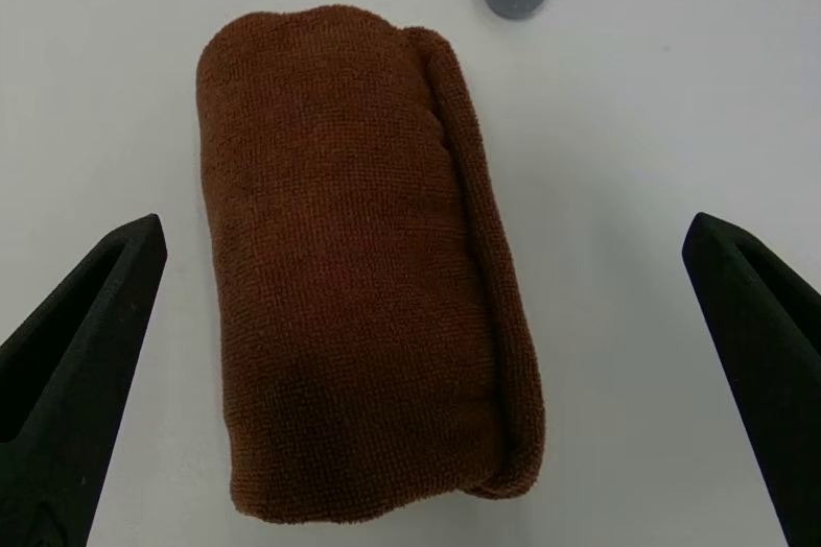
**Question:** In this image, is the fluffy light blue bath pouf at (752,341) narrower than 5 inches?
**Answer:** I can't see the fluffy light blue bath pouf here.

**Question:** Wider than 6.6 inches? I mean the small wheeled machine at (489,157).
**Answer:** No small wheeled machine in view, so I can't say.

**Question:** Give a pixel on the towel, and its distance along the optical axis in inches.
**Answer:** (358,272), 6 inches

